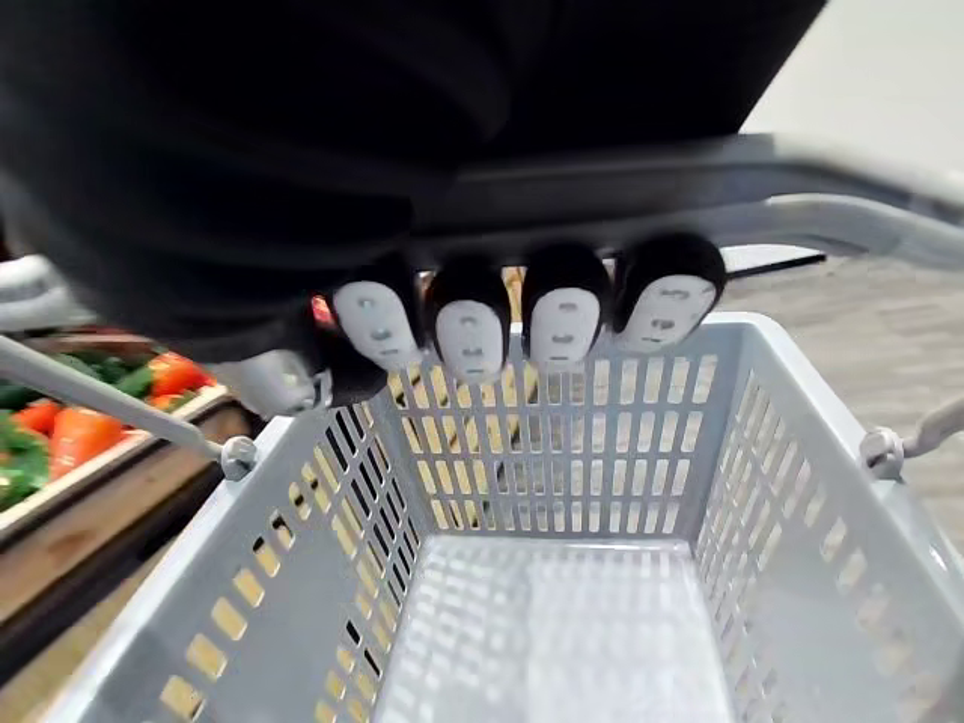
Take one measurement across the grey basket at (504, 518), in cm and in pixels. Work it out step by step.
Actual span ≈ 24.7 cm
Endpoints: (196, 518), (928, 518)
Apparent span = 928 - 196 = 732 px
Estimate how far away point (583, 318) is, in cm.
8.2
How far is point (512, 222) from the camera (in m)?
0.07
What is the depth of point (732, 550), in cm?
26.6
